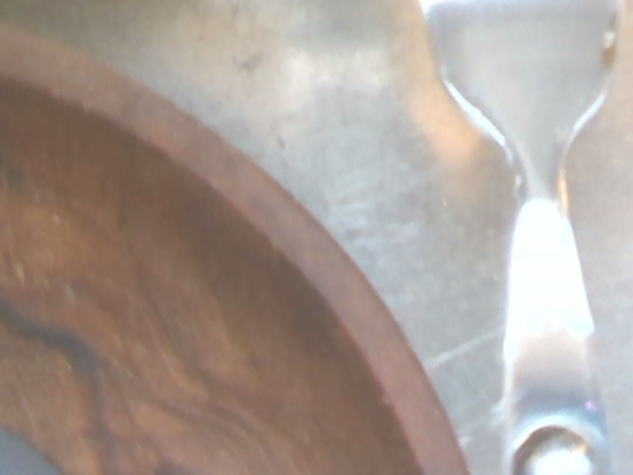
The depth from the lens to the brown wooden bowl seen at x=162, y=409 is 202 millimeters.
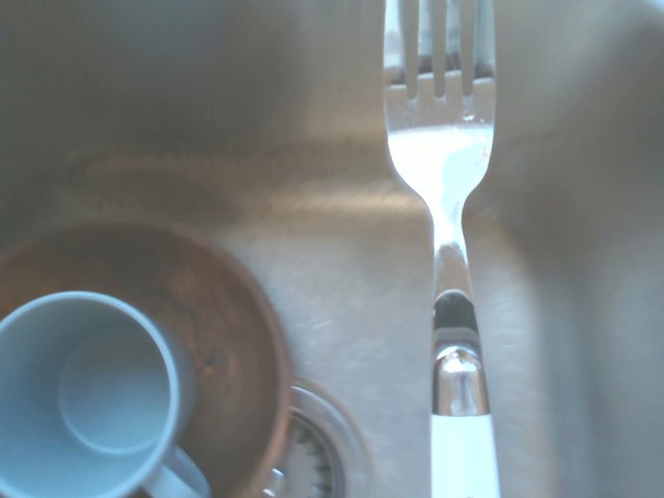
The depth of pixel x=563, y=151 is 309 millimeters.
